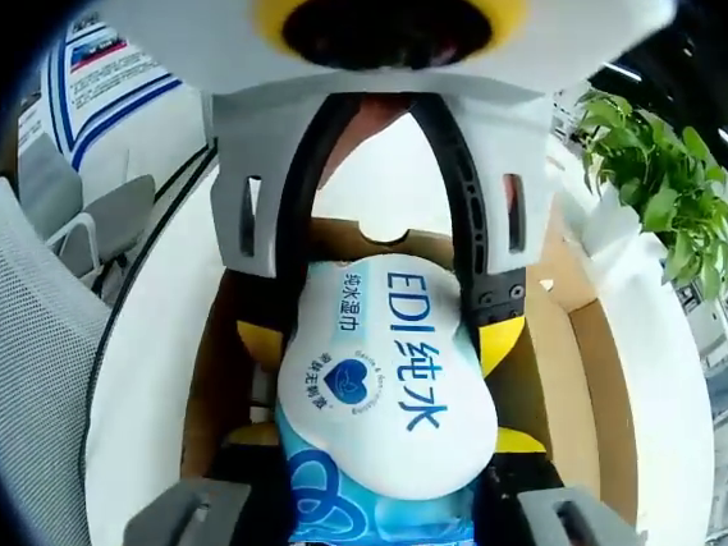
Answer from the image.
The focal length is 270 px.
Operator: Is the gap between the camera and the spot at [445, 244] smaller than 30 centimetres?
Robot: yes
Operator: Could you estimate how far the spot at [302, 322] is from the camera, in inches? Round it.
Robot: 4 inches
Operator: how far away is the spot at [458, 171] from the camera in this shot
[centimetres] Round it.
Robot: 7 centimetres
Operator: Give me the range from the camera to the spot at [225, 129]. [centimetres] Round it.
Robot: 6 centimetres
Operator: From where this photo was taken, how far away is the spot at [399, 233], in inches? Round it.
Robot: 11 inches
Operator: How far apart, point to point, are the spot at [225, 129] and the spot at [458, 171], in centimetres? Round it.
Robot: 7 centimetres
